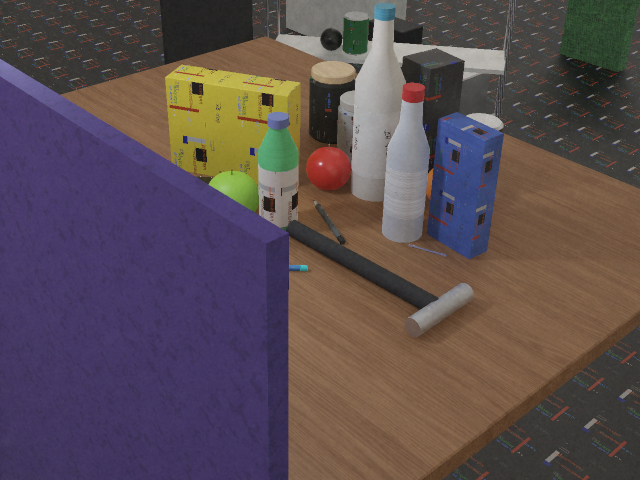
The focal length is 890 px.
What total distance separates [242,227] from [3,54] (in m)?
4.139

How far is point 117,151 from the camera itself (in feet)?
2.263

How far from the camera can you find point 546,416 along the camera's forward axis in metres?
2.276

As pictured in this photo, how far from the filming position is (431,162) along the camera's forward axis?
55.26 inches

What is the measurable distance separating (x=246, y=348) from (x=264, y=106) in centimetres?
76.3

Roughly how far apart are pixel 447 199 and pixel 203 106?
418mm

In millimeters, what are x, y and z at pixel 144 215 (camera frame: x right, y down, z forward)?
(-138, -19, 695)

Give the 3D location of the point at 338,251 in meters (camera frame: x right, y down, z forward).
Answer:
(0.026, 0.016, 1.231)

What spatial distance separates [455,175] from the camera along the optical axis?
1.228 meters

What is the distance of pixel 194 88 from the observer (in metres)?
1.382

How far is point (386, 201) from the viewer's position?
128.0 centimetres

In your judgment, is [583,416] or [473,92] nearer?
[583,416]

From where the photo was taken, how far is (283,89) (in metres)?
1.356

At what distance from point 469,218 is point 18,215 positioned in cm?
61.2

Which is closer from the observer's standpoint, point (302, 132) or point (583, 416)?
point (302, 132)

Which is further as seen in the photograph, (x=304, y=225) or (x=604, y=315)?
(x=304, y=225)

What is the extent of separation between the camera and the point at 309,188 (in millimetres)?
1429
